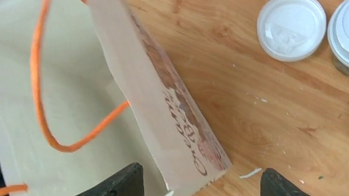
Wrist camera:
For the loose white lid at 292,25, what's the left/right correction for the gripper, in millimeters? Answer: Right: 113 millimeters
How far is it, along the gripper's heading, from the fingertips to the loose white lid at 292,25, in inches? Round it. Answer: 12 inches
